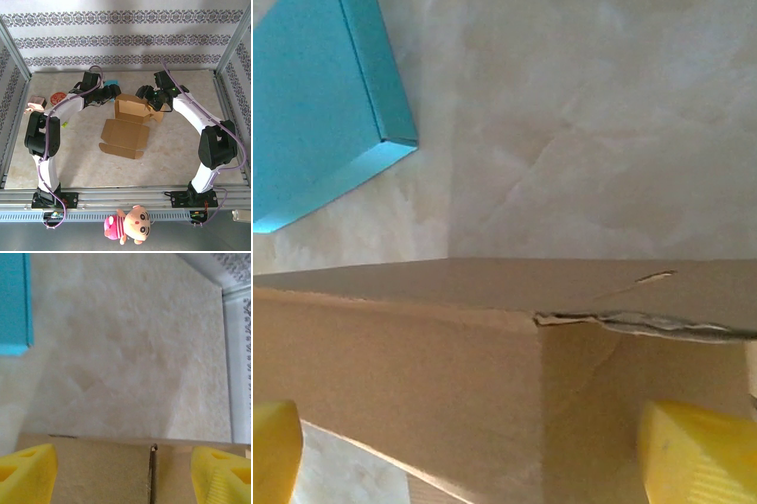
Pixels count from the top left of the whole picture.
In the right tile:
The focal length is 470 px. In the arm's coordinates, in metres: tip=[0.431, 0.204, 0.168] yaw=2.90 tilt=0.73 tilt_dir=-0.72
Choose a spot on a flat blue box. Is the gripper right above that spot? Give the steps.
Flat blue box: at (307, 89)
Where the gripper would land: (478, 417)
Gap right in the picture ≈ -0.229 m
Gap up in the picture ≈ 0.109 m
Picture right, in the arm's axes = (cos(yaw), sin(yaw)) = (cos(2.90), sin(2.90)) = (-0.971, 0.239)
Picture up, in the arm's axes = (-sin(yaw), cos(yaw)) = (-0.239, -0.971)
Move = gap right · picture right + gap up · picture up = -0.229 · (-0.971, 0.239) + 0.109 · (-0.239, -0.971) = (0.196, -0.161) m
Goal = tip + move = (0.431, 0.204) + (0.196, -0.161) = (0.627, 0.043) m
Length of the move = √(0.196² + (-0.161)²) = 0.254 m
Lined up (within 0.02 m)? 0.254 ≥ 0.02, so no
